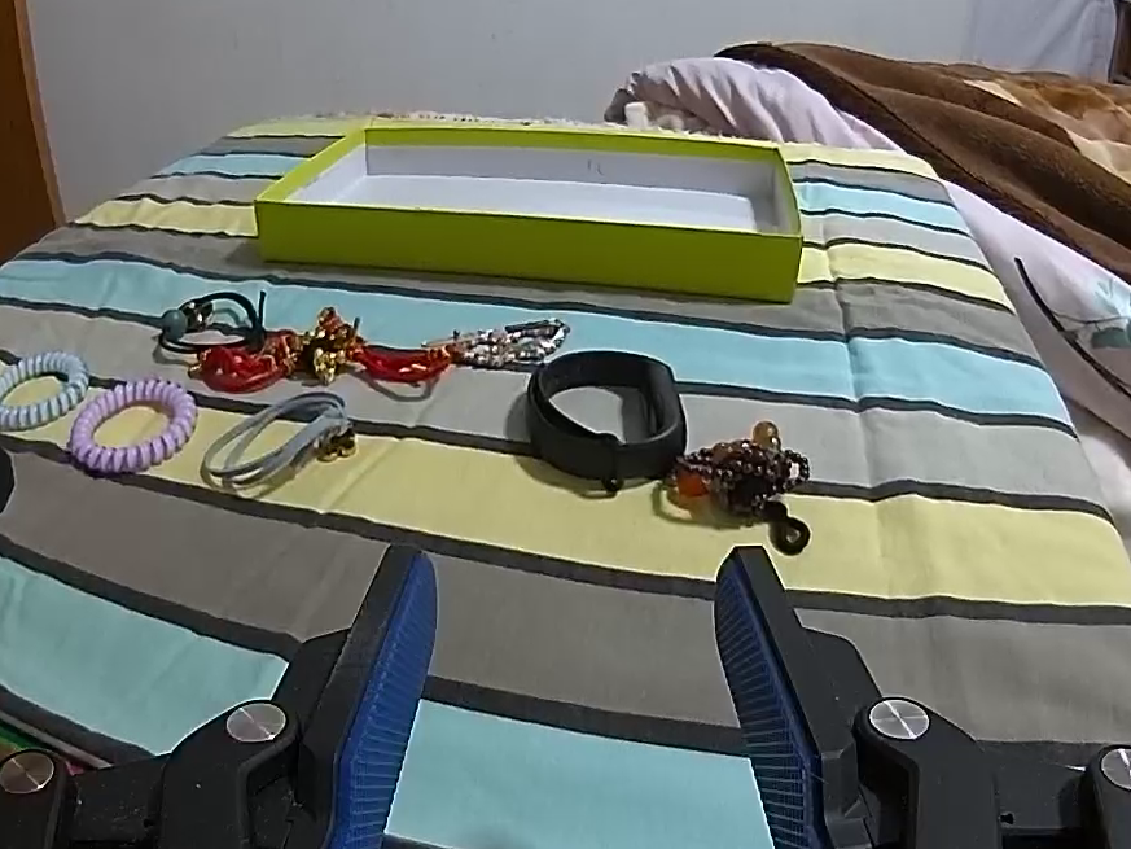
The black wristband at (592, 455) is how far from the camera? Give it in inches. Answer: ~10.0 inches.
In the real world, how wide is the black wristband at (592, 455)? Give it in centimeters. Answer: ~5.1 centimeters.
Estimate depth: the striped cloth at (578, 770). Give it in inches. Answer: ~6.6 inches.
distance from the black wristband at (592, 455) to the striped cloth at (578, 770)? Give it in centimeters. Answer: ~10.9 centimeters.
